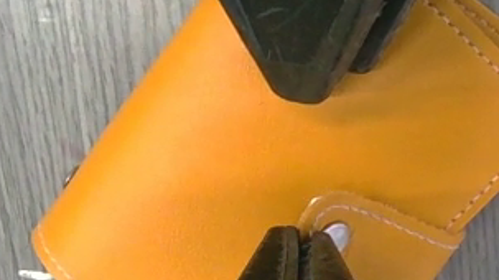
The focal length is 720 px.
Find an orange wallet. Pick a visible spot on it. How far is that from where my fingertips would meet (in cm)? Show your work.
Where the fingertips would meet: at (294, 247), depth ≈ 14.9 cm
Orange wallet: at (218, 160), depth ≈ 15.3 cm
Forward = object depth - fingertip depth = 15.3 - 14.9 = 0.4 cm
Right of the fingertips ≈ -1.6 cm
Down from the fingertips ≈ -1.8 cm
Total distance = √(forward² + right² + down²) = √(0.4² + (-1.6)² + (-1.8)²) = 2.4 cm
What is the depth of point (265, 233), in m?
0.14
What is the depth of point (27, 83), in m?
0.17
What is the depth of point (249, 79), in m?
0.15
